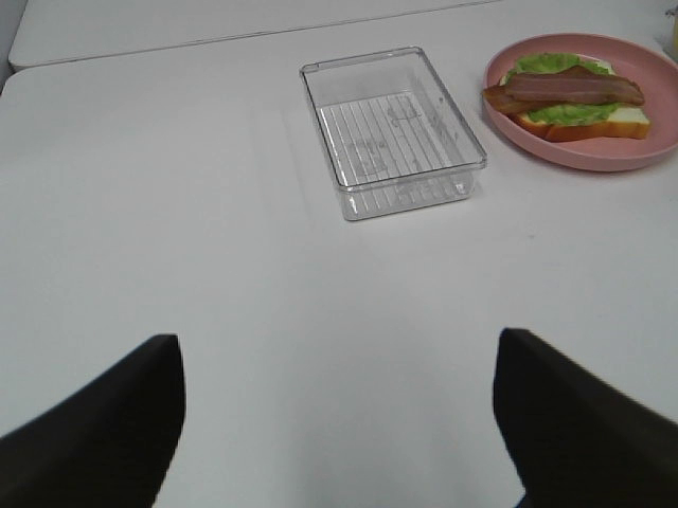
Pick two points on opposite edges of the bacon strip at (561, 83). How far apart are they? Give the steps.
Actual size ~ 13.0 cm
Edge pixels: (509, 82), (638, 86)
Size in the image = sqrt((638 - 509)**2 + (86 - 82)**2) = 129 px
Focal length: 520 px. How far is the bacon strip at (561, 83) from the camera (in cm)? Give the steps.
Distance from the camera = focal length * actual size / size in the image = 520 * 13.0 / 129 = 52.4 cm
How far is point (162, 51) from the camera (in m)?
0.67
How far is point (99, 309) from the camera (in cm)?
41.9
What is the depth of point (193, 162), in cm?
52.8
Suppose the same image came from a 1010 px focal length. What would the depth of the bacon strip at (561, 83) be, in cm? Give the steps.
Distance from the camera = focal length * actual size / size in the image = 1010 * 13.0 / 129 = 101.8 cm
